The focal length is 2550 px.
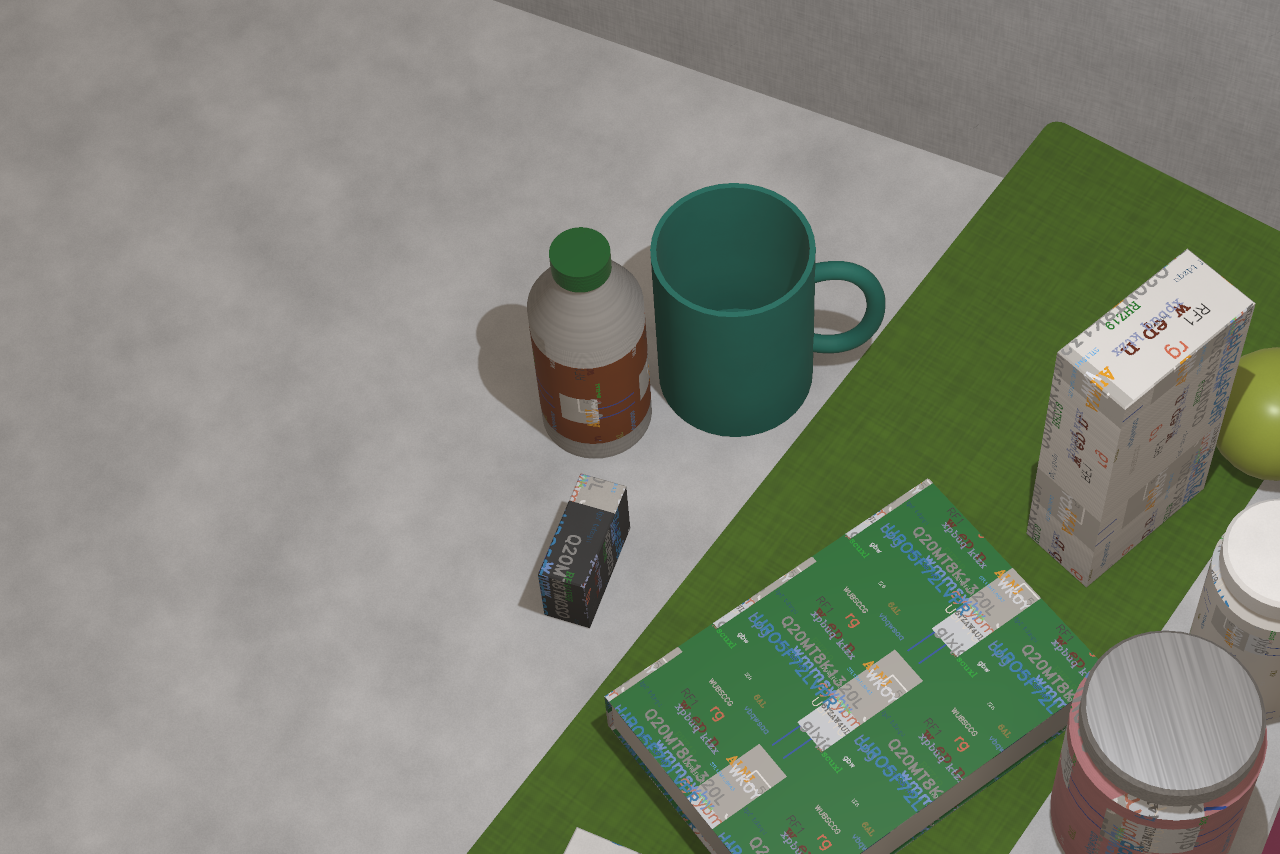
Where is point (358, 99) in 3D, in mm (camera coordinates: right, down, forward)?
(-164, -191, 1481)

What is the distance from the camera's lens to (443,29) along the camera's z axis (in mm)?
1507

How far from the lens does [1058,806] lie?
47.01 inches

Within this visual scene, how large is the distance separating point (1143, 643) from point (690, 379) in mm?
290

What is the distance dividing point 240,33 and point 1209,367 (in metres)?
0.632

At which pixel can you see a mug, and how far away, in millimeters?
(739, 272), 1357 millimeters

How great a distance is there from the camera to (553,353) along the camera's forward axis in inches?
49.92

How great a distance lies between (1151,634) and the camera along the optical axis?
1.144 m

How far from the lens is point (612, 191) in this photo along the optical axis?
1438mm

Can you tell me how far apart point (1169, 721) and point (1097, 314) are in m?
0.321

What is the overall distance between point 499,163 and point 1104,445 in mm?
430

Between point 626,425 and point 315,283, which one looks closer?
point 626,425

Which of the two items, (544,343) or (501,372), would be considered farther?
(501,372)

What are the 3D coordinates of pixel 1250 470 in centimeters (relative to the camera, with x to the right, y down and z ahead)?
(31.0, 2.2, 129.3)

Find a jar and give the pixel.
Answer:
(1159, 750)

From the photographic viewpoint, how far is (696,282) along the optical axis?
1356 millimetres

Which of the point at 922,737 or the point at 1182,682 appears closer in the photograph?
the point at 1182,682

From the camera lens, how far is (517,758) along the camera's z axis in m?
1.254

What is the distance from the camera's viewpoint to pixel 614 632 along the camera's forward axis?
128.9 cm
